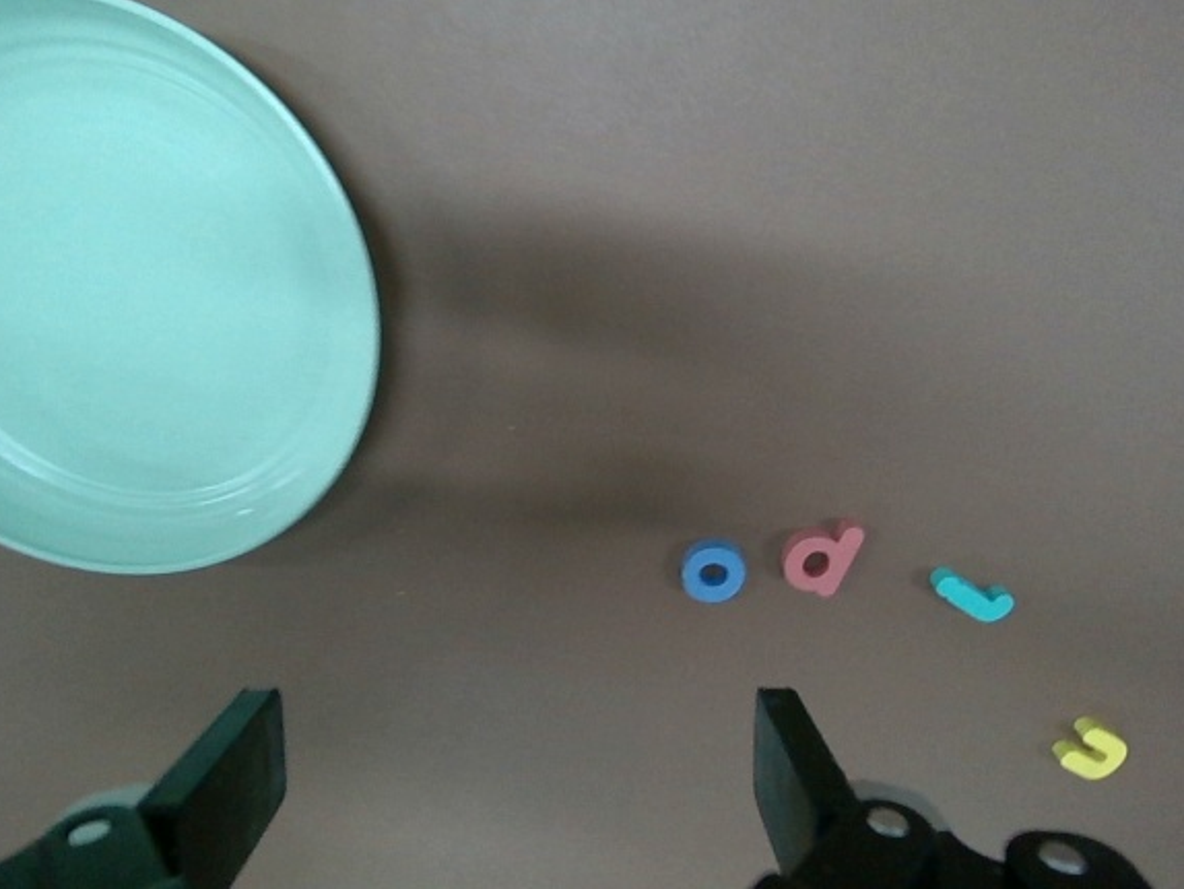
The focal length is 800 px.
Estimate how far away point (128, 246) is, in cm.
27.7
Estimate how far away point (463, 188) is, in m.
0.274
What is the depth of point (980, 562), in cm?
31.8
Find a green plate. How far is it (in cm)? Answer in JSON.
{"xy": [141, 295], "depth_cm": 28.2}
